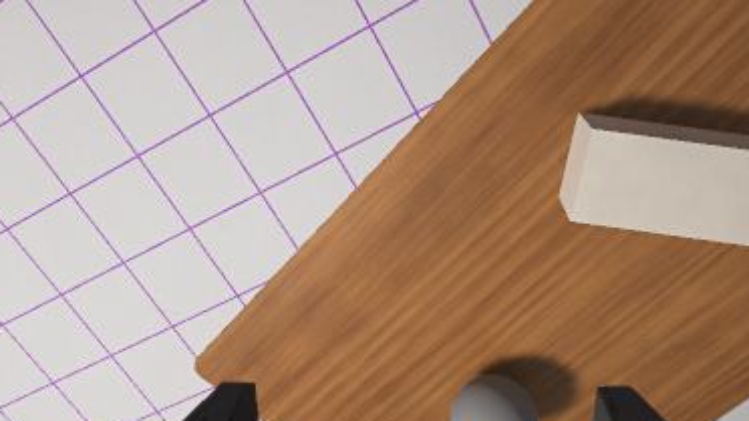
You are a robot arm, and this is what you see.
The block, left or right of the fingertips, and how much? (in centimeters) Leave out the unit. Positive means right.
+15.6
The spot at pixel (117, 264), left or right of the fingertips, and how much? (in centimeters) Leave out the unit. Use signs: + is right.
-20.5
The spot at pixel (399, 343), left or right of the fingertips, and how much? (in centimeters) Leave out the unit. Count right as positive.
-1.7
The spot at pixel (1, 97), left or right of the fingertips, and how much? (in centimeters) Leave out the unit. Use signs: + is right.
-25.7
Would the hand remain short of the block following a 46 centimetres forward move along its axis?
No
